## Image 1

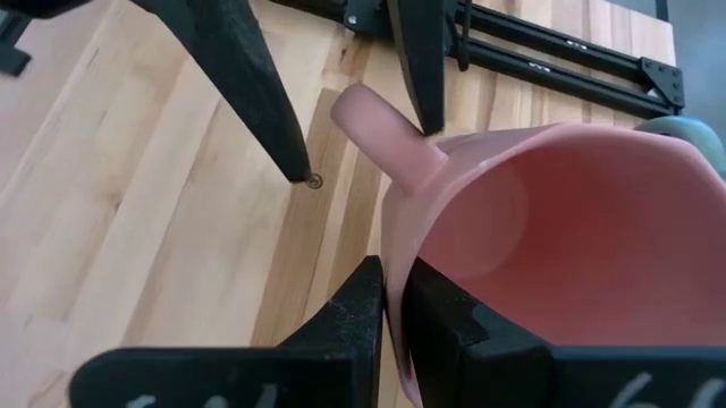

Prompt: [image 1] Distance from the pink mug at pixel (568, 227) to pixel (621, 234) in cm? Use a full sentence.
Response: Taking depth into account, pixel (621, 234) and the pink mug at pixel (568, 227) are 1.8 centimeters apart.

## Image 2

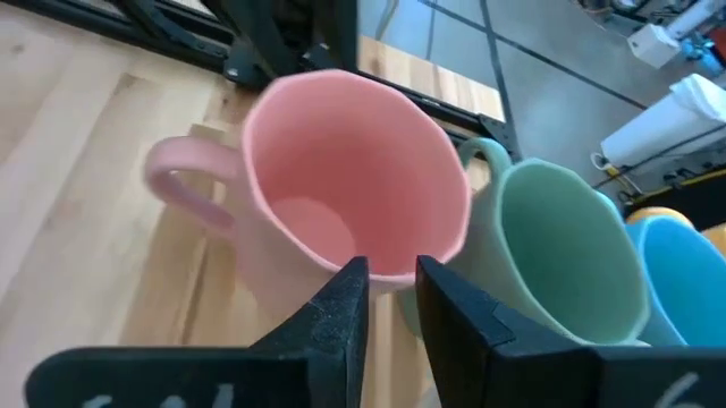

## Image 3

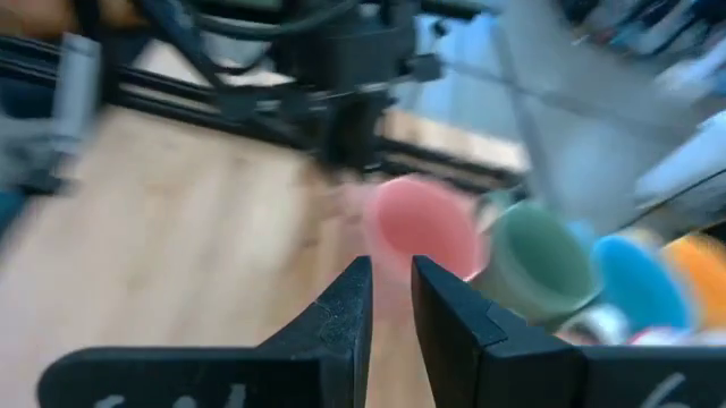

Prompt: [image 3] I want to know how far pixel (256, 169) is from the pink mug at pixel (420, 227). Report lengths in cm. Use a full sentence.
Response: The vector from pixel (256, 169) to the pink mug at pixel (420, 227) has a length of 36.3 centimeters.

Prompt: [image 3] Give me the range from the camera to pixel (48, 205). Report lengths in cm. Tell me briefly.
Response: The depth at pixel (48, 205) is 44.4 centimeters.

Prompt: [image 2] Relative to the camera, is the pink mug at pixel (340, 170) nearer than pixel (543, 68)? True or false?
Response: True

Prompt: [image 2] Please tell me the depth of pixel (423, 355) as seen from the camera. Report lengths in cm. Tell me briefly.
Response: The depth at pixel (423, 355) is 21.8 centimeters.

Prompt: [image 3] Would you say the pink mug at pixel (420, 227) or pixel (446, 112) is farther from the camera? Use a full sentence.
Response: Measured from the camera, the farther of the pink mug at pixel (420, 227) and pixel (446, 112) is pixel (446, 112).

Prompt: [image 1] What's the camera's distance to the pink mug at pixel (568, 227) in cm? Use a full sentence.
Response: The estimated depth of the pink mug at pixel (568, 227) from the camera is 13.5 centimeters.

